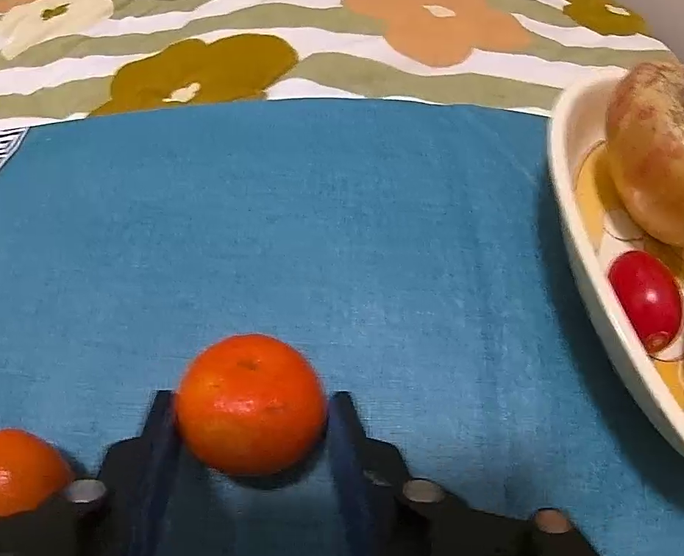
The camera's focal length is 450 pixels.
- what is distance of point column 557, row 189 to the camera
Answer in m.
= 0.132
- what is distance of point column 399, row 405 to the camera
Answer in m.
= 0.131
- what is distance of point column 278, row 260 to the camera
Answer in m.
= 0.156
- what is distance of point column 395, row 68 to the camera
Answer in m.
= 0.526
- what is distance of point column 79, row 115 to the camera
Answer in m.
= 0.500
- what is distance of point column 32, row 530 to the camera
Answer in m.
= 0.053
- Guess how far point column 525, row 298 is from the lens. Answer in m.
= 0.150
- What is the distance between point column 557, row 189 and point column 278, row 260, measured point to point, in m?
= 0.098
